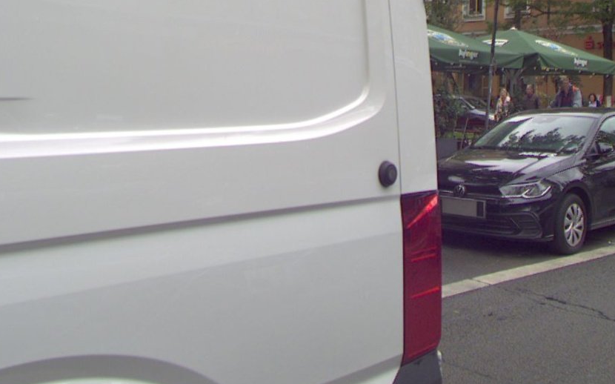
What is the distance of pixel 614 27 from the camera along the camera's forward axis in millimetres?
35774

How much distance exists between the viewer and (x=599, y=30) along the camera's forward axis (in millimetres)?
36490

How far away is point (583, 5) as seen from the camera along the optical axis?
3069 centimetres

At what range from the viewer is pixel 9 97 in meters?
1.27

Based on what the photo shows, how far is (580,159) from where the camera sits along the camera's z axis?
7.56 metres
